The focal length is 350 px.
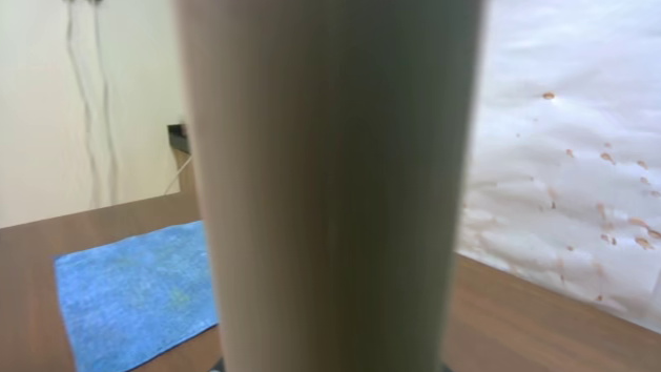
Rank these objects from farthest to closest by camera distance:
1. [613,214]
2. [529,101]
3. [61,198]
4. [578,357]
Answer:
[61,198], [529,101], [613,214], [578,357]

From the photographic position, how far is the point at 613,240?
0.391 meters

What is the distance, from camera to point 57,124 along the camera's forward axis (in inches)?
48.75

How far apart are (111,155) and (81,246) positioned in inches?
38.62

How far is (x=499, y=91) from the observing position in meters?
0.456

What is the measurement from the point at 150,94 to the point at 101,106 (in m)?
0.188

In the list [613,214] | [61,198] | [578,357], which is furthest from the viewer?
[61,198]

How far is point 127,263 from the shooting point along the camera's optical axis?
492 millimetres

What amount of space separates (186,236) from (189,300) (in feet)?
0.593

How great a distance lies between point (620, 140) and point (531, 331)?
0.229 m

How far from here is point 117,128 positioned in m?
1.360

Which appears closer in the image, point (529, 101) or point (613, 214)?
point (613, 214)

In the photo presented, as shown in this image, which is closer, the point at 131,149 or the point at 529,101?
the point at 529,101

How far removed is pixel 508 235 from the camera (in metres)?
0.476

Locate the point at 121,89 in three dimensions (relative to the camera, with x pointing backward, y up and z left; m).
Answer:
(-1.342, 0.378, 0.823)

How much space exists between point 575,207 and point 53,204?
159.4cm

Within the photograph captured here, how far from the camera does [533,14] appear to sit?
16.36 inches

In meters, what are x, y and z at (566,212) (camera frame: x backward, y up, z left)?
(-0.419, -0.033, -0.288)

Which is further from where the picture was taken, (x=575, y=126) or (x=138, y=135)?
(x=138, y=135)

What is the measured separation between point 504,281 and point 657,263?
15.5cm

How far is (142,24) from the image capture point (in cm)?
134.5

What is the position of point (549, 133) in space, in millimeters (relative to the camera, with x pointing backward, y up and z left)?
(-421, 64, -267)

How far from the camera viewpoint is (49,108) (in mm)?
1217
